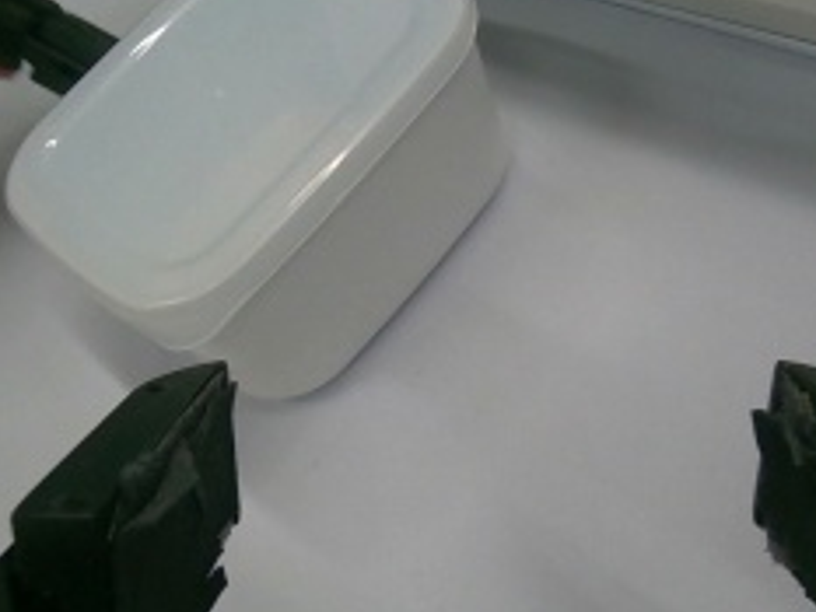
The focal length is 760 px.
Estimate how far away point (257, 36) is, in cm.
21.1
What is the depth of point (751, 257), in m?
0.20
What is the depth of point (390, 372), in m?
0.22
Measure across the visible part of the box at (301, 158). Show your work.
True size ~ 11.7 cm
Endpoints: (149, 16), (428, 276)
Size in pixels = sqrt((428 - 149)**2 + (276 - 16)**2) = 381 px
